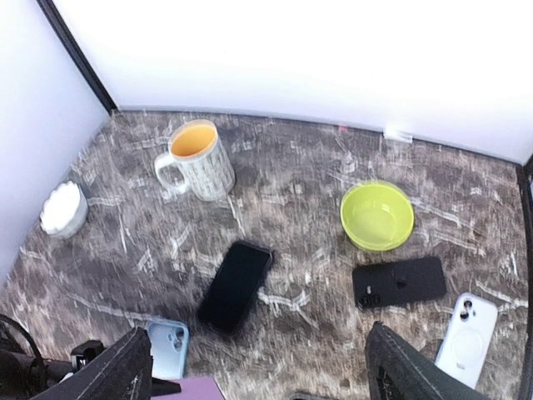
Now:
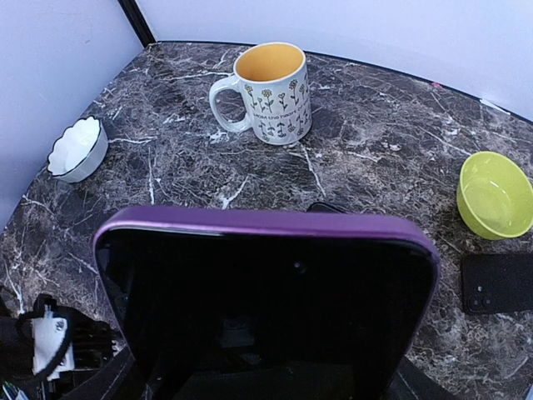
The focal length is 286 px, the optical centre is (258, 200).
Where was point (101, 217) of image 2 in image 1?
[88, 265]
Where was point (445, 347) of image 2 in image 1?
[343, 338]
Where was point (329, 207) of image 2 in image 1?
[247, 244]
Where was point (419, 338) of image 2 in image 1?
[320, 332]
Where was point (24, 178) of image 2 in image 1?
[20, 236]
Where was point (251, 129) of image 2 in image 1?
[190, 190]
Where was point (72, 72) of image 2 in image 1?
[52, 144]
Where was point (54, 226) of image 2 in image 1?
[51, 274]
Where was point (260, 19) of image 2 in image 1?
[197, 92]
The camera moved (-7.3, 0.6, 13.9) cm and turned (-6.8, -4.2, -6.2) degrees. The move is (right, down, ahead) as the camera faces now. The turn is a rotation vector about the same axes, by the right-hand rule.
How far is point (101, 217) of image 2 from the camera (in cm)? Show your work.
Match in image 1: (88, 265)
Lens distortion: too large to triangulate
Depth by eye ≈ 40.7 cm
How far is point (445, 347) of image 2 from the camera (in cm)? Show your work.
Match in image 1: (343, 338)
Lens distortion: too large to triangulate
Depth by eye ≈ 23.4 cm
